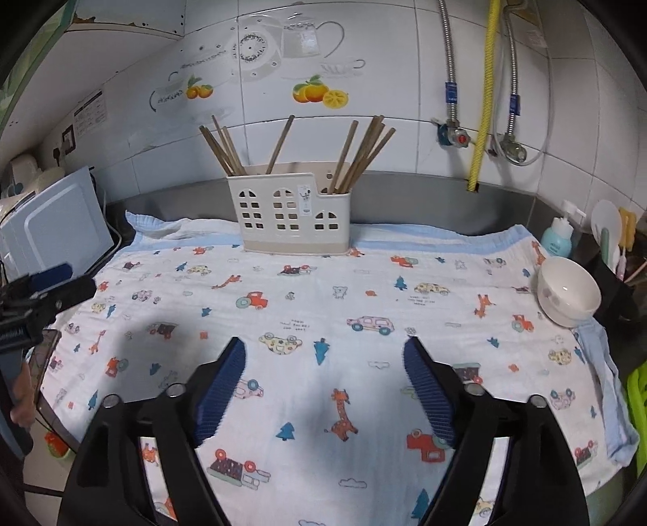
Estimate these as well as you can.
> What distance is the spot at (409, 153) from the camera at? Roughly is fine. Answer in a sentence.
The camera is separated from the spot at (409, 153) by 0.41 metres.
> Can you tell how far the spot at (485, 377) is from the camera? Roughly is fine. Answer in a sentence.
The camera depth at the spot at (485, 377) is 0.21 metres.
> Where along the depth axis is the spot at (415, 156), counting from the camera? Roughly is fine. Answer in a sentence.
The depth of the spot at (415, 156) is 0.41 metres.
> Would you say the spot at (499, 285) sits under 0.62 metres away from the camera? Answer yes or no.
Yes.
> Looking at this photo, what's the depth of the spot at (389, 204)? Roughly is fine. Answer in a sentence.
From where the picture was taken, the spot at (389, 204) is about 0.46 metres away.
